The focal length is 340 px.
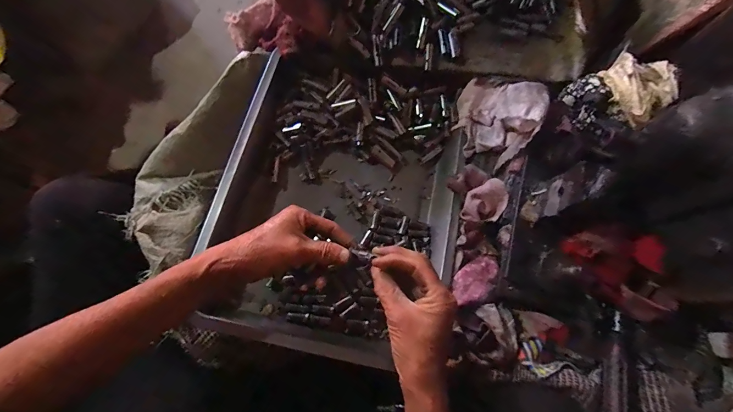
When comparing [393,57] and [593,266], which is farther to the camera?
[393,57]

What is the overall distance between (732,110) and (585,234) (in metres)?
0.168

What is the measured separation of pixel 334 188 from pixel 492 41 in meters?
0.287

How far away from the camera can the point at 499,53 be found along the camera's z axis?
44.5 centimetres

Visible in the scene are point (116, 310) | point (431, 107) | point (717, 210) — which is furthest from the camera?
point (431, 107)

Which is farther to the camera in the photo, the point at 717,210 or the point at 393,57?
the point at 393,57

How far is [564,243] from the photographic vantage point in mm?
355

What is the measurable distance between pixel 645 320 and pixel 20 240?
3.412ft

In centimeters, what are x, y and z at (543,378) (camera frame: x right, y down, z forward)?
(17.8, 17.4, 33.7)

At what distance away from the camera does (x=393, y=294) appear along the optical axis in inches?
11.95

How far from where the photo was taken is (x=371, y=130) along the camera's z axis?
1.514 ft

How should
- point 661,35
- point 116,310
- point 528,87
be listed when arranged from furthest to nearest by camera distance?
point 528,87
point 661,35
point 116,310

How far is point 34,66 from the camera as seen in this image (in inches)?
35.17

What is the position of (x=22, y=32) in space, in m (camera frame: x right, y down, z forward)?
(-0.850, -0.429, 0.830)

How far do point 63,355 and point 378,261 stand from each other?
25.8cm

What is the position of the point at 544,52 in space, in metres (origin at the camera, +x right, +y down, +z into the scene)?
(0.238, -0.205, 0.448)

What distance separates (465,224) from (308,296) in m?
0.206

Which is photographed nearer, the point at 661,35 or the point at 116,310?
the point at 116,310

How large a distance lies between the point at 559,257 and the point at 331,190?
0.279 m

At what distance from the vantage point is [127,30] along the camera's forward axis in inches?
40.15

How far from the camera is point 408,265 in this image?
30.4 cm

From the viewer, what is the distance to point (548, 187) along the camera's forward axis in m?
0.370

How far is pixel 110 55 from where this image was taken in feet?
3.389
